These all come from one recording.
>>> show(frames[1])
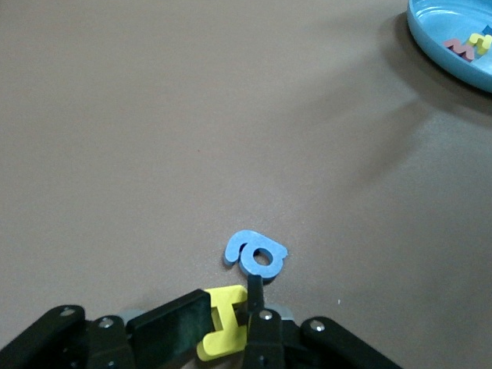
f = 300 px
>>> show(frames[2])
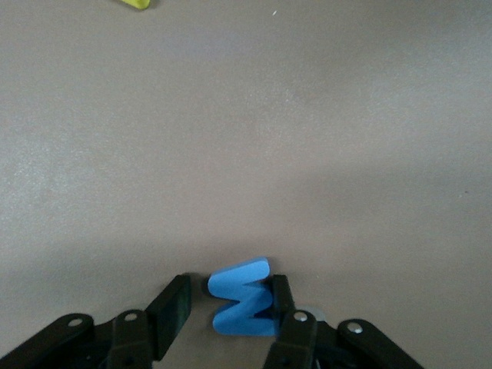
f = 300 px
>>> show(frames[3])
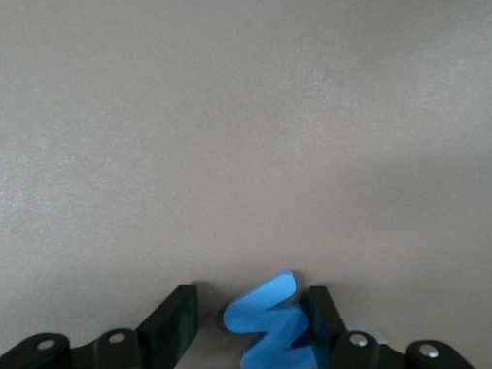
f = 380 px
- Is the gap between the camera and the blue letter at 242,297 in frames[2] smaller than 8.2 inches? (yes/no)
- yes
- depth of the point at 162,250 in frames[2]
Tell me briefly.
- Estimated at 6.0 inches.
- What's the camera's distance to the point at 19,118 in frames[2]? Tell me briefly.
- Maybe 5.9 inches.
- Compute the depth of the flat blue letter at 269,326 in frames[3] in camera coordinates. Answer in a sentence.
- I'd say 5.8 inches.
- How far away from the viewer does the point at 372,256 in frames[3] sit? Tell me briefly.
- 6.0 inches from the camera.
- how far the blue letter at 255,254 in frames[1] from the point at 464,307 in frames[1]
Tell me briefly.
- roughly 5.1 inches
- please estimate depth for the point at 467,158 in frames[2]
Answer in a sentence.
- Its depth is about 6.2 inches.
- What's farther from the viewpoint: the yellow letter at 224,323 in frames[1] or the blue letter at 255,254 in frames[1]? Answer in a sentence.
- The blue letter sits farther back.
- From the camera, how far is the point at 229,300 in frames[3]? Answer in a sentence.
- It's roughly 6.2 inches from the lens.
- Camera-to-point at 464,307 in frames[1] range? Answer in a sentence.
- It's about 7.0 inches away.
